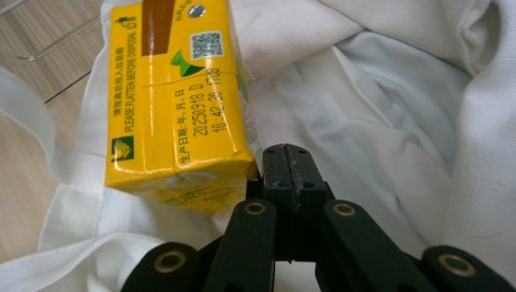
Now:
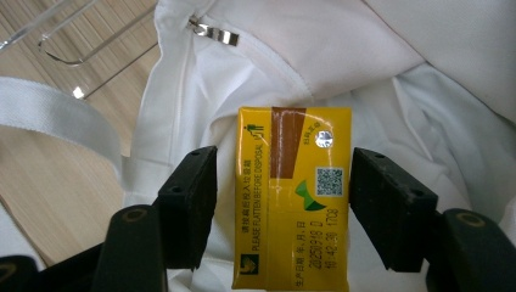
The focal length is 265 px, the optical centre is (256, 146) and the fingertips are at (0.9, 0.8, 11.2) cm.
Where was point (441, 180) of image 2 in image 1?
[408, 148]
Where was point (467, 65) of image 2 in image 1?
[395, 14]
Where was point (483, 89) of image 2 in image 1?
[417, 32]
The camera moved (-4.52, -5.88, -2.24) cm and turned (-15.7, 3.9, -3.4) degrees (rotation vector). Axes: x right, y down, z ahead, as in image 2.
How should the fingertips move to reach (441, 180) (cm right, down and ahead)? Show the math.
Same point in image 1: (408, 148)
Lens distortion: small
Without the rotation = (408, 148) rotated by (15.7, -3.9, 3.4) degrees = (391, 84)
Disparity in y = 84 − 180 = -96 px
Pixels from centre = 84 − 146 = -62 px
Depth = (focal length × move down − pixels from centre × move ahead) / disparity = (265 × (-5.88) − (-62) × (-2.24)) / (-96) = (-1558.2 − 138.88) / (-96) = -1697.08 / (-96) = 17.7 cm
Right of the camera = (x − centre x) × depth / focal length = (441 − 256) × 17.7 / 265 = 12.4 cm
Down from the camera = (y − centre y) × depth / focal length = (180 − 146) × 17.7 / 265 = 2.3 cm
Offset = (right, down, depth) − fingertips = (12.4, 2.3, 17.7) − (0.9, 0.8, 11.2) = (11.5, 1.5, 6.5) cm
Between the fingers? no
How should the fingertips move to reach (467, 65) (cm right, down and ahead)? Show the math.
Same point in image 1: (395, 14)
Lens distortion: small
Without the rotation = (395, 14) rotated by (15.7, -3.9, 3.4) degrees = (408, -76)
Disparity in y = -76 − 65 = -141 px
Pixels from centre = -76 − 146 = -222 px
Depth = (focal length × move down − pixels from centre × move ahead) / disparity = (265 × (-5.88) − (-222) × (-2.24)) / (-141) = (-1558.2 − 497.28) / (-141) = -2055.48 / (-141) = 14.6 cm
Right of the camera ≈ 11.8 cm
Down from the camera ≈ -4.6 cm
Offset = (right, down, depth) − fingertips = (11.8, -4.6, 14.6) − (0.9, 0.8, 11.2) = (10.9, -5.4, 3.4) cm
Between the fingers? no
